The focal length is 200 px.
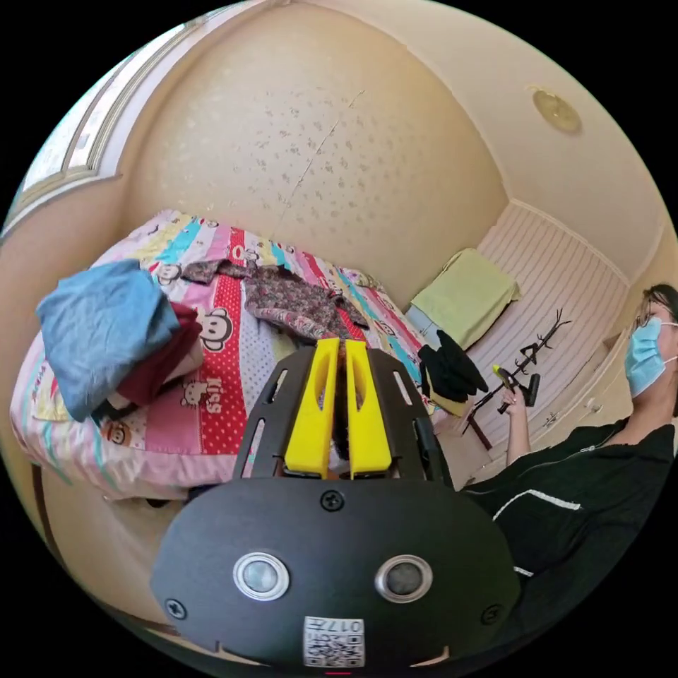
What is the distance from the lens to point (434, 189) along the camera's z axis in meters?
1.79

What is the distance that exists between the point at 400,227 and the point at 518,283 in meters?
2.03

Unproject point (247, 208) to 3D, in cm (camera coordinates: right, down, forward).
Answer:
(-83.7, -121.7, 140.1)

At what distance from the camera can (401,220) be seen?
2.00 metres

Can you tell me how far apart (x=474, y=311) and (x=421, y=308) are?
2.633ft

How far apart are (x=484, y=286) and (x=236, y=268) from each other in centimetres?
295.8

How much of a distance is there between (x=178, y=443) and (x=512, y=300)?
143.14 inches

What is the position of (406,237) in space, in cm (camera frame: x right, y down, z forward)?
(79.5, -135.1, 219.5)

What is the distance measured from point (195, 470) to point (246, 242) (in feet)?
5.16

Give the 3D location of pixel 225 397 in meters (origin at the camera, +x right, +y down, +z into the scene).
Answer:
(-0.329, 0.142, 0.498)

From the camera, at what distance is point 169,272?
69.4cm

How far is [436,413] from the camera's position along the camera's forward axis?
1.06 metres

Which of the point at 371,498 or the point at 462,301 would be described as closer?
the point at 371,498

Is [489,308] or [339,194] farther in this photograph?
[489,308]

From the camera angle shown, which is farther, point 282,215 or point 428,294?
point 428,294

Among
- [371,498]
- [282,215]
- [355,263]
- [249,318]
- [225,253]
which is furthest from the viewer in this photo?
[355,263]

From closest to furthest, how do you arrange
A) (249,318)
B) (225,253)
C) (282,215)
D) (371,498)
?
(371,498)
(249,318)
(225,253)
(282,215)

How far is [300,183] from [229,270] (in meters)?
1.15

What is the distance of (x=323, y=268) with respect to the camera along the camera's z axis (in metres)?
1.85

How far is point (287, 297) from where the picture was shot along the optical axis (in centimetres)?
105.1

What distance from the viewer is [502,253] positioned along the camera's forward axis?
238.6cm

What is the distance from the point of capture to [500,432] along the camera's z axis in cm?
237.9

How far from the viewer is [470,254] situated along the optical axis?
8.239ft
